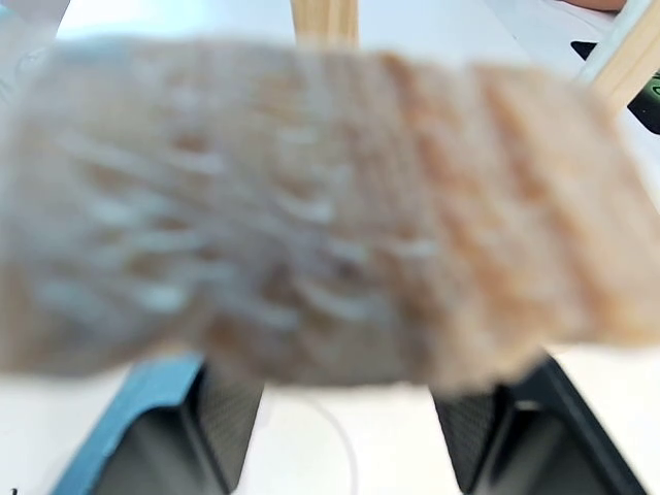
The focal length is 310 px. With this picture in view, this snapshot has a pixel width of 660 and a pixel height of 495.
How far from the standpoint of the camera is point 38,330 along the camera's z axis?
67 mm

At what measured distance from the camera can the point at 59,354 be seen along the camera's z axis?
0.07 meters

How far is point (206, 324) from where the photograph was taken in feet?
0.22

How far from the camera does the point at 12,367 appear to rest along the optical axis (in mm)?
69

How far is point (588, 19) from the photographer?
0.48 metres

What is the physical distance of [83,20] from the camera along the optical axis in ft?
1.33

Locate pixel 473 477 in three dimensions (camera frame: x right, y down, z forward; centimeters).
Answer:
(2.9, 4.5, 6.6)

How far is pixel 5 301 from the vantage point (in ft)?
0.23

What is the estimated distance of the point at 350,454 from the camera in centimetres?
19.3

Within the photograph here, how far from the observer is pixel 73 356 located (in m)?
0.07
